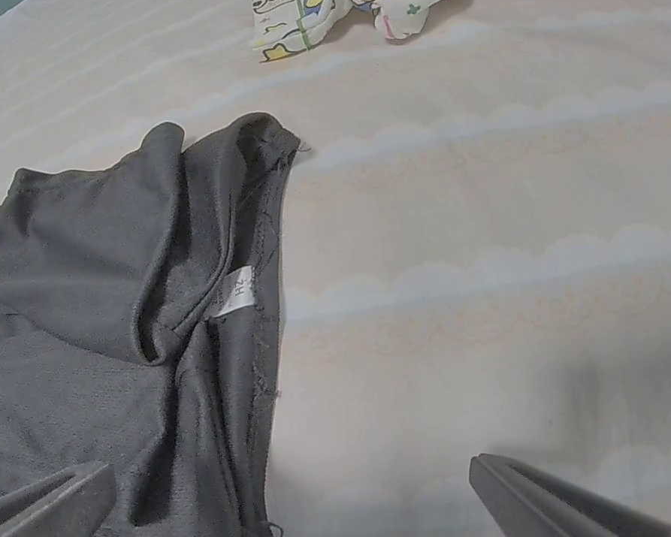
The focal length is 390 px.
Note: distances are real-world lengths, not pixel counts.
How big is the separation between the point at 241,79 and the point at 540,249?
8.14 inches

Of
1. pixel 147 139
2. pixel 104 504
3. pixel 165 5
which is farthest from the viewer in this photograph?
pixel 165 5

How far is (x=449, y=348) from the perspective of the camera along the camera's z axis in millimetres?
132

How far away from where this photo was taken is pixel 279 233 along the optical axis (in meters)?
0.174

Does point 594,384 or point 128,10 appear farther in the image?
point 128,10

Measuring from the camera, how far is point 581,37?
0.634ft

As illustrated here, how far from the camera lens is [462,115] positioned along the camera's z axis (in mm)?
182

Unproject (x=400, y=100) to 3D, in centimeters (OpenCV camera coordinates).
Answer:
(3.6, -8.8, 19.6)

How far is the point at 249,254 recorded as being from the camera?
16.7 centimetres

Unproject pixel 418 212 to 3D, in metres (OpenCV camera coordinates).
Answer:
(0.035, -0.023, 0.162)

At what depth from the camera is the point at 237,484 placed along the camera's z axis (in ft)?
0.370

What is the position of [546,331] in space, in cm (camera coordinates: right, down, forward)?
(7.3, 2.1, 12.7)

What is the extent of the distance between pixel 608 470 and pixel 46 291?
0.252 m

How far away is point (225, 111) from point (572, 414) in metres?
0.234

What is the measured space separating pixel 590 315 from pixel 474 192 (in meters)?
0.066

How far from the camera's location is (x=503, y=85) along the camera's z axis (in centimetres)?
18.6

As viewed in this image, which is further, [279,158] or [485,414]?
[279,158]

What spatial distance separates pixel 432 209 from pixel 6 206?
254mm

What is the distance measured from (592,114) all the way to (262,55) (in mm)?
204

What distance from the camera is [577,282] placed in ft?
0.436

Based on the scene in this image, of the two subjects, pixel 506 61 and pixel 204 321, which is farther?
pixel 506 61

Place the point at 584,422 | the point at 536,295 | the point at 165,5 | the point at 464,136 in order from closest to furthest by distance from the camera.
1. the point at 584,422
2. the point at 536,295
3. the point at 464,136
4. the point at 165,5

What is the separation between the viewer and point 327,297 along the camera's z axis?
15.3 centimetres
